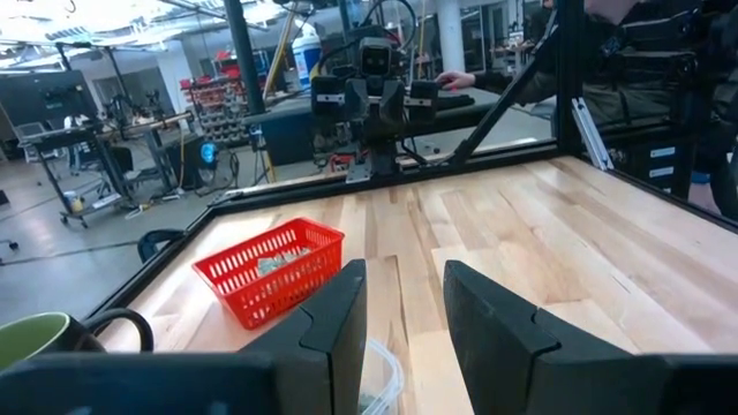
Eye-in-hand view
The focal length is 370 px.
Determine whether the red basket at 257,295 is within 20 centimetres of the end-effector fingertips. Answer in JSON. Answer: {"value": false}
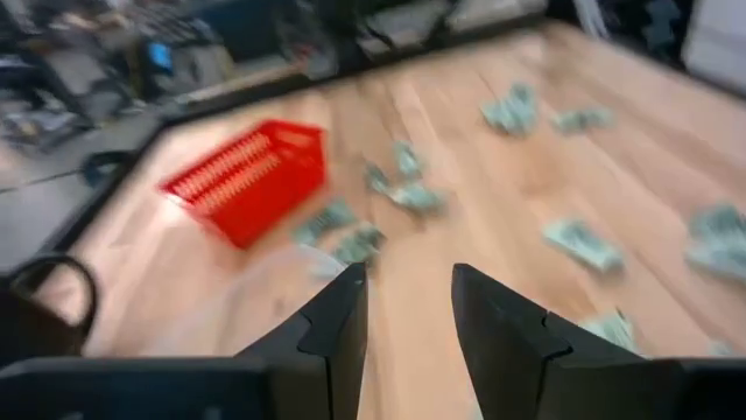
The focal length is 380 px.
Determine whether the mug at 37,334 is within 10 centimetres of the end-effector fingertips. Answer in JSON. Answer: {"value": false}
